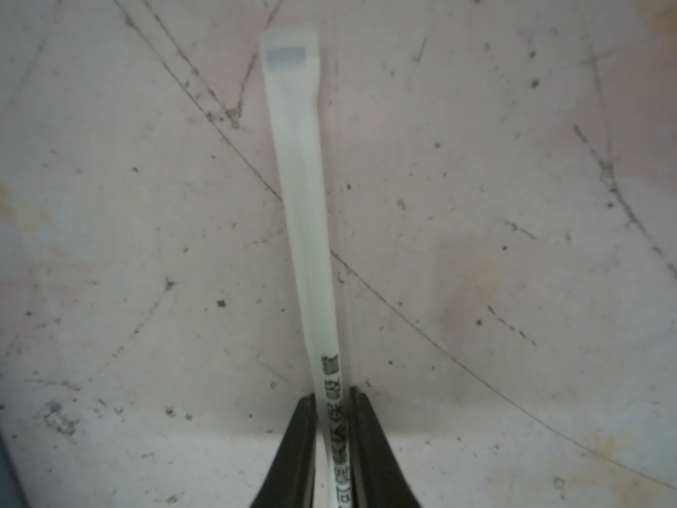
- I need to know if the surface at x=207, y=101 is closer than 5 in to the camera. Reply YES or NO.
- YES
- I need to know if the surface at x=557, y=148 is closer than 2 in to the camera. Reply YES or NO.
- NO
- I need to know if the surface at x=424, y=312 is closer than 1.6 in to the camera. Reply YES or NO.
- NO
